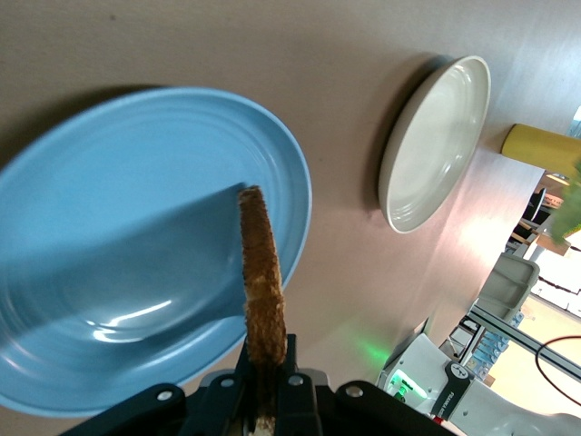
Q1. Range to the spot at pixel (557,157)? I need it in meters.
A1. 0.58

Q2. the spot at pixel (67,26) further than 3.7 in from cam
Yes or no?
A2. yes

